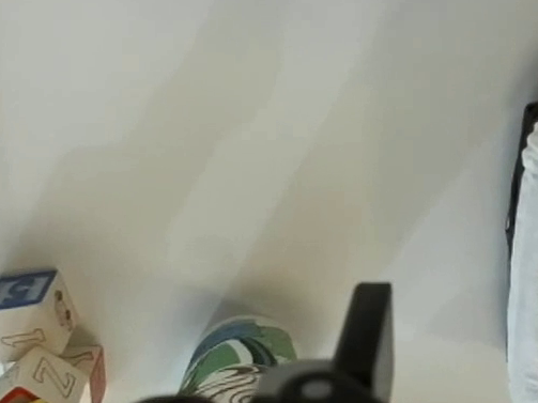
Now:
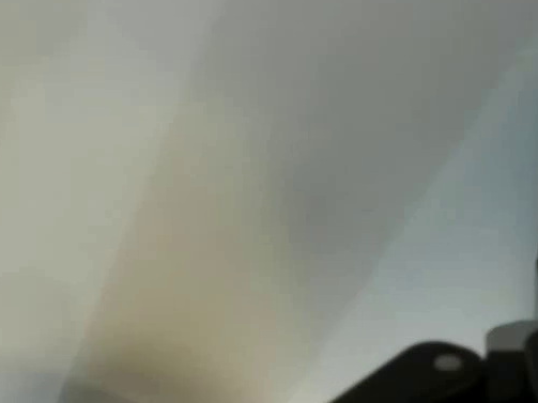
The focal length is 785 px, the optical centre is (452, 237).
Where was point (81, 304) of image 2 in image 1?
[239, 254]
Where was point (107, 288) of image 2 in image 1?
[255, 245]
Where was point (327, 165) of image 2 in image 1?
[386, 181]
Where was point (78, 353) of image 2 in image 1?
[232, 282]
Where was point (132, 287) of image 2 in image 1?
[269, 245]
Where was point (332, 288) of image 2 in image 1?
[381, 248]
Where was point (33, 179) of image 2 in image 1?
[224, 185]
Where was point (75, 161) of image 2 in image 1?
[248, 176]
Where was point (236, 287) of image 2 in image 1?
[328, 246]
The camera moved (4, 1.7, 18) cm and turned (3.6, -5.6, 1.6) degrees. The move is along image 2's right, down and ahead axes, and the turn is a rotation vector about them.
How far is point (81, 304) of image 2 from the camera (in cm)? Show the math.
In image 1: (239, 254)
Lens distortion: small
With the camera's turn undone = (239, 254) rotated by (-3.6, 5.6, -1.6) degrees = (320, 307)
Disparity in x = 320 - 81 = 239 px
Pixels from centre = 320 - 452 = -132 px
Depth = (focal length * move right - pixels from centre * move ahead) / disparity = (785 * 4 - (-132) * 18) / 239 = (3140 - (-2376)) / 239 = 5516 / 239 = 23.1 cm
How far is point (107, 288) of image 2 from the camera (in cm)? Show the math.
In image 1: (255, 245)
Lens distortion: small
With the camera's turn undone = (255, 245) rotated by (-3.6, 5.6, -1.6) degrees = (335, 298)
Disparity in x = 335 - 107 = 228 px
Pixels from centre = 335 - 452 = -117 px
Depth = (focal length * move right - pixels from centre * move ahead) / disparity = (785 * 4 - (-117) * 18) / 228 = (3140 - (-2106)) / 228 = 5246 / 228 = 23.0 cm
